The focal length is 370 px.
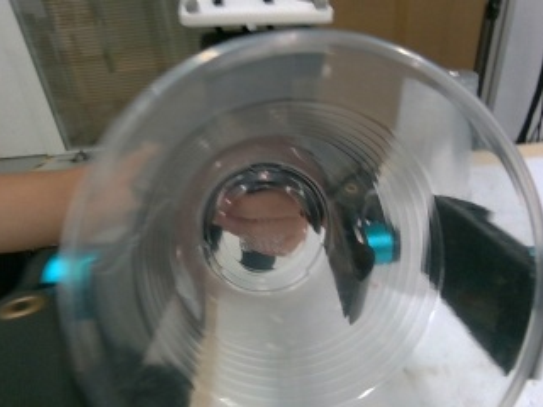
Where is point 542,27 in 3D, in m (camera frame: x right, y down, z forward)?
(1.224, -0.796, 1.688)

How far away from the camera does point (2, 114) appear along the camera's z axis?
2.352 m

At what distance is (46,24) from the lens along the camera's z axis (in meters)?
2.162

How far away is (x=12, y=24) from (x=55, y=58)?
0.271 metres

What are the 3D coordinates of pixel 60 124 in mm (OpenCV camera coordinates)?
(-1429, -534, 2445)

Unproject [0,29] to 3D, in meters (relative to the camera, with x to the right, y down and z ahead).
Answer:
(-1.614, -1.038, 2.140)

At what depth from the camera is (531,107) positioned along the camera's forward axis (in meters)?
1.148

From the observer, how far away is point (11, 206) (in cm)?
34.7

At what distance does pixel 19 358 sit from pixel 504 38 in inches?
84.51

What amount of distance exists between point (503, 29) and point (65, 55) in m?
2.417

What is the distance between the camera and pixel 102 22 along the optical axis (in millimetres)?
2201

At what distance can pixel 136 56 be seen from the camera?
2320 millimetres

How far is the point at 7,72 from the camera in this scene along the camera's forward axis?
7.371 feet

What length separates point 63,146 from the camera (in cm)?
251.6

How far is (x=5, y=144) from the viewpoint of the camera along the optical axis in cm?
245.5

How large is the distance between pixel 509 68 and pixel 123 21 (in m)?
2.141
